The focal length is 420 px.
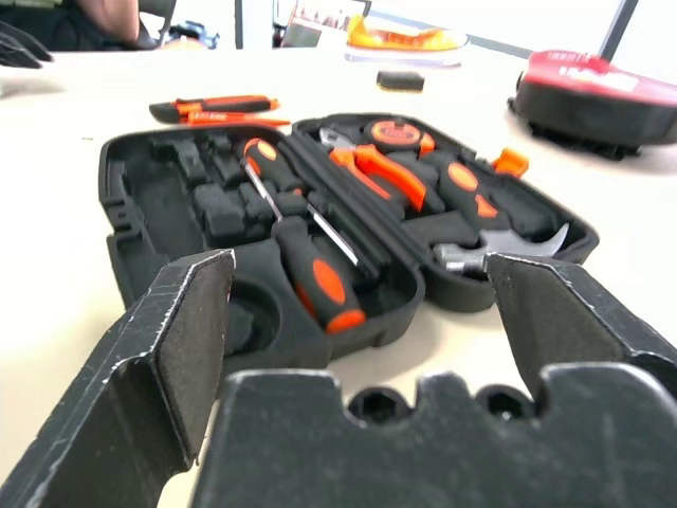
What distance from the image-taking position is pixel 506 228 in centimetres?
27.8

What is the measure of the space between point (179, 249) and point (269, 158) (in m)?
0.112

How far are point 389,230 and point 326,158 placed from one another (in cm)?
10.2

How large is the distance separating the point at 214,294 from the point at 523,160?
361 mm

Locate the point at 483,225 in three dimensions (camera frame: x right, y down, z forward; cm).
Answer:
(10.0, -1.7, 27.5)

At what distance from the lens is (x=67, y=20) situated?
90.7 centimetres

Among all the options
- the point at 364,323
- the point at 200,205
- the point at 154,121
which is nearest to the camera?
the point at 364,323

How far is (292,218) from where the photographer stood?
0.256 meters

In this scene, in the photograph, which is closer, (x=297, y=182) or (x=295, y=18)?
(x=297, y=182)

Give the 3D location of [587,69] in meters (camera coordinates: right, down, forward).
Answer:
(0.319, -0.227, 0.514)

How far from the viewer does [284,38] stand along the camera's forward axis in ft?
3.631

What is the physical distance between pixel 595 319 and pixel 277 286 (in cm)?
16.5

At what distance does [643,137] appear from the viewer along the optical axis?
17.24 inches

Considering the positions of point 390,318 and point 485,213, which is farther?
point 485,213

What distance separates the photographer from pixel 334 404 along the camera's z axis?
0.155ft

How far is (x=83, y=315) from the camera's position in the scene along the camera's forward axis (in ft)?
0.700

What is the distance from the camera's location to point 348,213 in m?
0.270

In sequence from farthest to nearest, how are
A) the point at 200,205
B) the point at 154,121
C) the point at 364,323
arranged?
the point at 154,121 > the point at 200,205 > the point at 364,323

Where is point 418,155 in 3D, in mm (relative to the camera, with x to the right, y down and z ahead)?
(78, -88, 379)

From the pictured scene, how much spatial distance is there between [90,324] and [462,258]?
0.206 meters

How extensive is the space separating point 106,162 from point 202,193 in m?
0.079

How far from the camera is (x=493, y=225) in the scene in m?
0.277

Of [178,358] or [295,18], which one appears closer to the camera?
[178,358]
